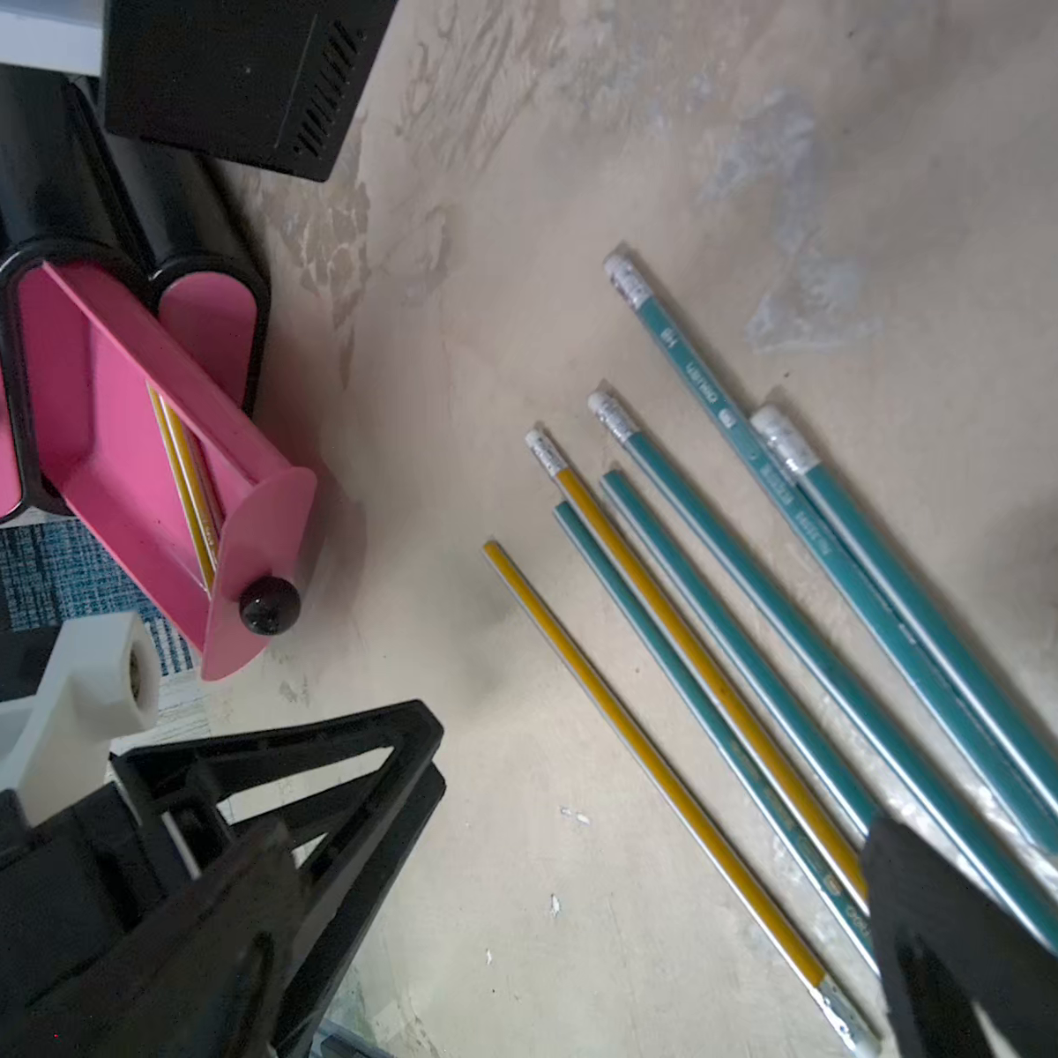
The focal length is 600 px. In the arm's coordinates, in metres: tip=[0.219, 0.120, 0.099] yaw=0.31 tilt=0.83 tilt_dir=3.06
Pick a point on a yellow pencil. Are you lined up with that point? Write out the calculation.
Yellow pencil: at (827, 994)
Where the gripper would land if it went straight down: (821, 688)
Error right in the picture ≈ 0.008 m
Error up in the picture ≈ -0.081 m
Picture right, in the arm's axes = (cos(yaw), sin(yaw)) = (cos(0.31), sin(0.31)) = (0.952, 0.305)
Picture up, in the arm's axes = (-sin(yaw), cos(yaw)) = (-0.305, 0.952)
Move = error right × picture right + error up × picture up = 0.008 × (0.952, 0.305) + (-0.081) × (-0.305, 0.952) = (0.032, -0.075) m
New position = tip + move = (0.219, 0.120) + (0.032, -0.075) = (0.251, 0.045) m
Length of the move = √(0.032² + (-0.075)²) = 0.082 m
Lined up (within 0.02 m)? 0.082 ≥ 0.02, so no
